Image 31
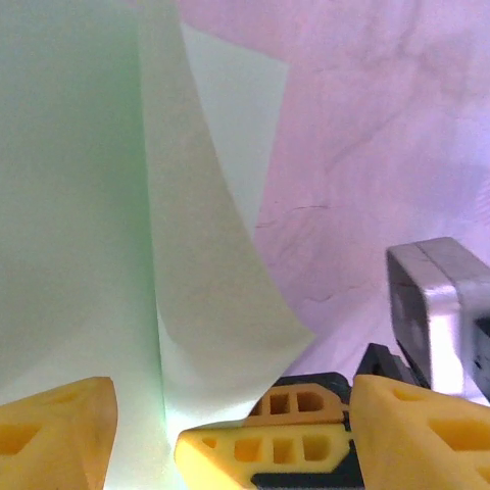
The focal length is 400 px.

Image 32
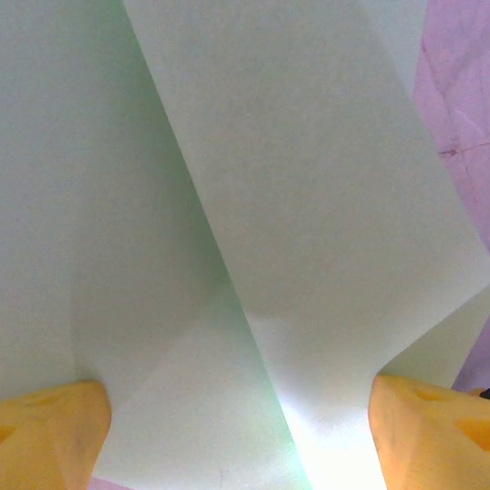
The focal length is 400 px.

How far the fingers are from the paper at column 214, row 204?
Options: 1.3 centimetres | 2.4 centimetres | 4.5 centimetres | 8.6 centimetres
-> 4.5 centimetres
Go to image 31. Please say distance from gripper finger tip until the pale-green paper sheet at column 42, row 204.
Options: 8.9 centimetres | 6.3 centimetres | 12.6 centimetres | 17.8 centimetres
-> 6.3 centimetres
